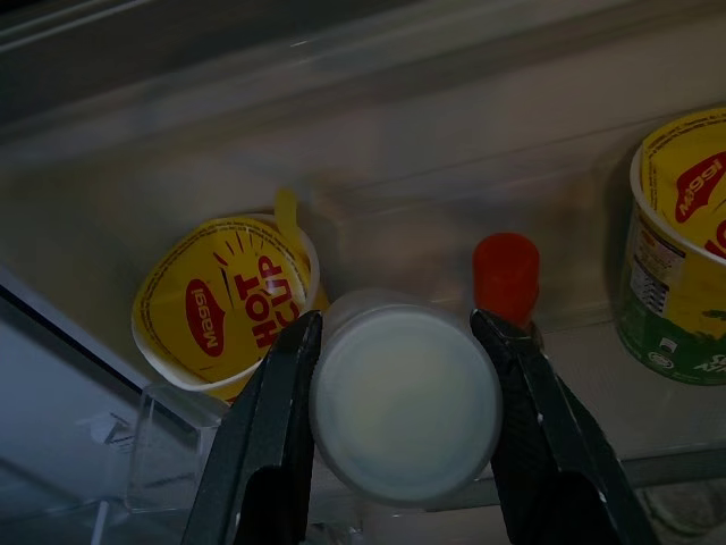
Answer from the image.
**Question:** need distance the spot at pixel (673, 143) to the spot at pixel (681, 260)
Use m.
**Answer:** 0.050 metres.

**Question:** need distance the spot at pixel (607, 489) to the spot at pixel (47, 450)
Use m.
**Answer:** 0.389 metres.

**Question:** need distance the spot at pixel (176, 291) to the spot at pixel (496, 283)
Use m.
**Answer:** 0.146 metres.

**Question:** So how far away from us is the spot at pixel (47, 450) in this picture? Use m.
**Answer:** 0.328 metres.

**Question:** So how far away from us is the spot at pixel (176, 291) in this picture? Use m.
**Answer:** 0.207 metres.

